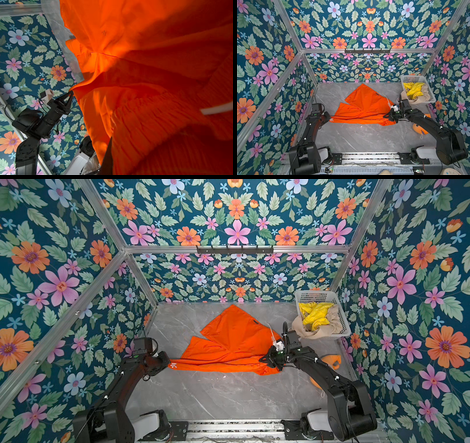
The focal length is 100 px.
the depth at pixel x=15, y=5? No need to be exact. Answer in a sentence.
Pixel x=15, y=5 is at a depth of 54 cm.
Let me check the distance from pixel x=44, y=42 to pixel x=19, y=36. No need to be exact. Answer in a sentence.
From pixel x=44, y=42 to pixel x=19, y=36 it is 12 cm.
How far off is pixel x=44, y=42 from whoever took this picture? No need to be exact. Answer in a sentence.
Along the camera's viewing axis, pixel x=44, y=42 is 65 cm out.
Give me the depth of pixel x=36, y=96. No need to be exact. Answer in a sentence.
The photo places pixel x=36, y=96 at a depth of 64 cm.
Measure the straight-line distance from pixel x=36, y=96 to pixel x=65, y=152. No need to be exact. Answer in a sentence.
The direct distance between pixel x=36, y=96 and pixel x=65, y=152 works out to 42 cm.
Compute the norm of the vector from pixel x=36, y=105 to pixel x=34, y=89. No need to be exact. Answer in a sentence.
distance from pixel x=36, y=105 to pixel x=34, y=89 is roughly 9 cm
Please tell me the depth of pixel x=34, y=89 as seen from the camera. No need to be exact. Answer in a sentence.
The distance from the camera to pixel x=34, y=89 is 63 cm.
